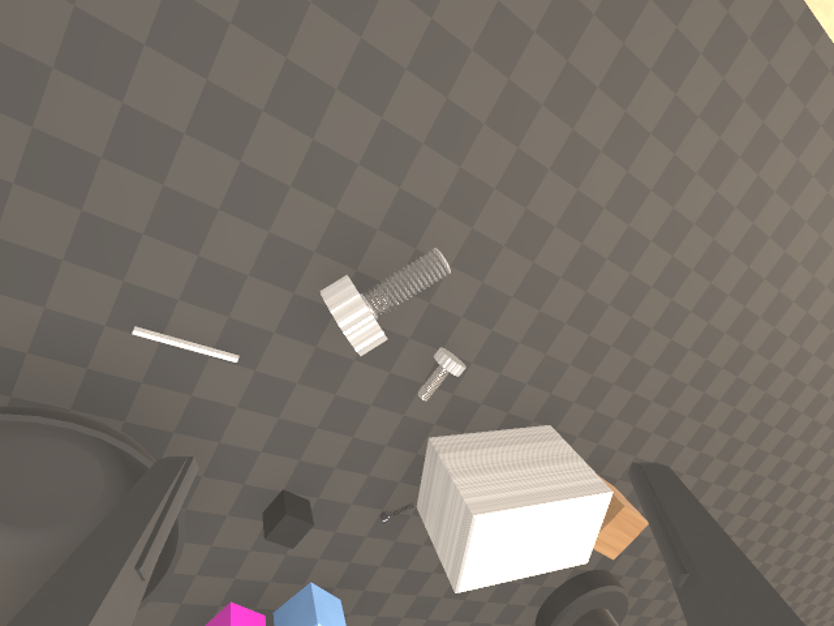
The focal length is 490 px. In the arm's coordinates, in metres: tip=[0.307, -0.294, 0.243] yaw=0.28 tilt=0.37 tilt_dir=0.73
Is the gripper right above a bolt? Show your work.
Bolt: at (395, 290)
Going straight down, the gripper lands at: (316, 266)
Error right in the picture ~ 0.035 m
Error up in the picture ~ -0.008 m
Picture right, in the arm's axes = (cos(yaw), sin(yaw)) = (cos(0.28), sin(0.28)) = (0.961, 0.276)
Picture up, in the arm's axes = (-sin(yaw), cos(yaw)) = (-0.276, 0.961)
Move = error right * picture right + error up * picture up = 0.035 * (0.961, 0.276) + (-0.008) * (-0.276, 0.961) = (0.036, 0.002) m
New position = tip + move = (0.307, -0.294) + (0.036, 0.002) = (0.343, -0.292) m
Length of the move = sqrt(0.036**2 + 0.002**2) = 0.036 m
Lined up (within 0.02 m)? 0.036 >= 0.02, so no
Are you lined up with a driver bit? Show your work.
Driver bit: at (184, 344)
Going straight down, the gripper lands at: (316, 266)
Error right in the picture ~ -0.067 m
Error up in the picture ~ -0.033 m
Picture right, in the arm's axes = (cos(yaw), sin(yaw)) = (cos(0.28), sin(0.28)) = (0.961, 0.276)
Picture up, in the arm's axes = (-sin(yaw), cos(yaw)) = (-0.276, 0.961)
Move = error right * picture right + error up * picture up = -0.067 * (0.961, 0.276) + (-0.033) * (-0.276, 0.961) = (-0.055, -0.050) m
New position = tip + move = (0.307, -0.294) + (-0.055, -0.050) = (0.252, -0.344) m
Length of the move = sqrt((-0.055)**2 + (-0.050)**2) = 0.074 m
Lined up (within 0.02 m)? 0.074 >= 0.02, so no
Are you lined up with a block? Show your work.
Block: at (287, 519)
Going straight down, the gripper lands at: (316, 266)
Error right in the picture ~ -0.029 m
Error up in the picture ~ -0.145 m
Picture right, in the arm's axes = (cos(yaw), sin(yaw)) = (cos(0.28), sin(0.28)) = (0.961, 0.276)
Picture up, in the arm's axes = (-sin(yaw), cos(yaw)) = (-0.276, 0.961)
Move = error right * picture right + error up * picture up = -0.029 * (0.961, 0.276) + (-0.145) * (-0.276, 0.961) = (0.012, -0.147) m
New position = tip + move = (0.307, -0.294) + (0.012, -0.147) = (0.319, -0.441) m
Length of the move = sqrt(0.012**2 + (-0.147)**2) = 0.147 m
Lined up (within 0.02 m)? 0.147 >= 0.02, so no
